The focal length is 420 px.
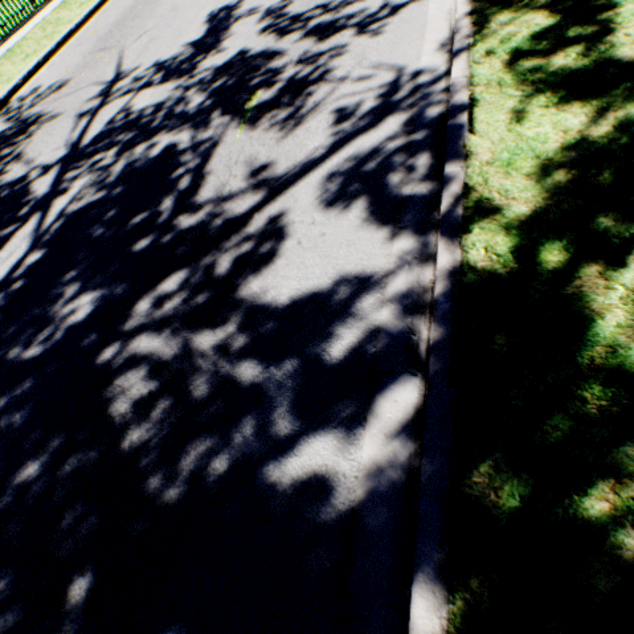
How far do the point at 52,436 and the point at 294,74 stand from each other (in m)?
5.04

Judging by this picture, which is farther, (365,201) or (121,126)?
(121,126)

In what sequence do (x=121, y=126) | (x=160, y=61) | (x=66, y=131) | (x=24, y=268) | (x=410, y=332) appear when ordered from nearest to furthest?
(x=410, y=332) < (x=24, y=268) < (x=121, y=126) < (x=66, y=131) < (x=160, y=61)

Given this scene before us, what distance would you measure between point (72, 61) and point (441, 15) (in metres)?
7.84

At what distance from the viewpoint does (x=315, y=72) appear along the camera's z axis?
5.54 meters

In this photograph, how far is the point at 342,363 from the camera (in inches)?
113

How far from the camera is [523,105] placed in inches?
148

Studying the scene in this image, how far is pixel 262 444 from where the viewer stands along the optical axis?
2.69m

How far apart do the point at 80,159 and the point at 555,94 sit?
588 cm

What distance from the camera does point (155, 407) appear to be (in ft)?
10.2

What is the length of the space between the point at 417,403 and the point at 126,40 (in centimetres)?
982

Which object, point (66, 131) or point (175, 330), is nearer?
point (175, 330)

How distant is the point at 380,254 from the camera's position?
3373 millimetres

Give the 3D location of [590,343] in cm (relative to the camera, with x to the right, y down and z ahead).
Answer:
(152, 15, 235)

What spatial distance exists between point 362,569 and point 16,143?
27.8 feet

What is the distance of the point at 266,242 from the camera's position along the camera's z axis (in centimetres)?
386

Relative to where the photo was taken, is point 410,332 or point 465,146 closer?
point 410,332

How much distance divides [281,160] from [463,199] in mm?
2105

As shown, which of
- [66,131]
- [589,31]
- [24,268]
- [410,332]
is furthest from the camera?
[66,131]

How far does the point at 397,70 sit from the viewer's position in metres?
4.96

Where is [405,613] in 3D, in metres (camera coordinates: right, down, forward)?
(0.43, 1.42, 1.95)

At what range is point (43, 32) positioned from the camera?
11109 millimetres

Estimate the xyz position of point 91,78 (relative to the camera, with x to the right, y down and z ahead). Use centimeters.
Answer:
(-417, -439, 810)
